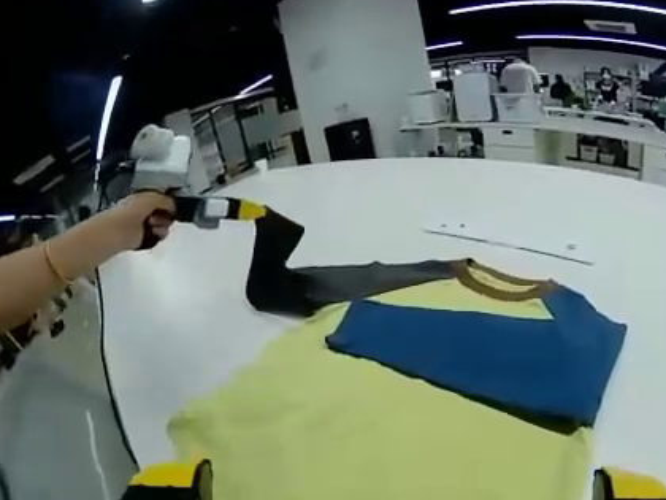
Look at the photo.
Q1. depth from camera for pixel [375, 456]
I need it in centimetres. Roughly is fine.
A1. Approx. 23 cm

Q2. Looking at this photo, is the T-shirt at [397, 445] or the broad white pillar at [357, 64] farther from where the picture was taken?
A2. The broad white pillar

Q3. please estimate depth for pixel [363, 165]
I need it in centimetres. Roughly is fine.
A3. Approx. 125 cm

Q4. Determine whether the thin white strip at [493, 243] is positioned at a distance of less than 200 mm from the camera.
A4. No

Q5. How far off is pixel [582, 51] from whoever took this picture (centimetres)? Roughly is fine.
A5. Approx. 382 cm

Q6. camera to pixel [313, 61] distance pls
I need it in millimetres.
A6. Approx. 3031 mm

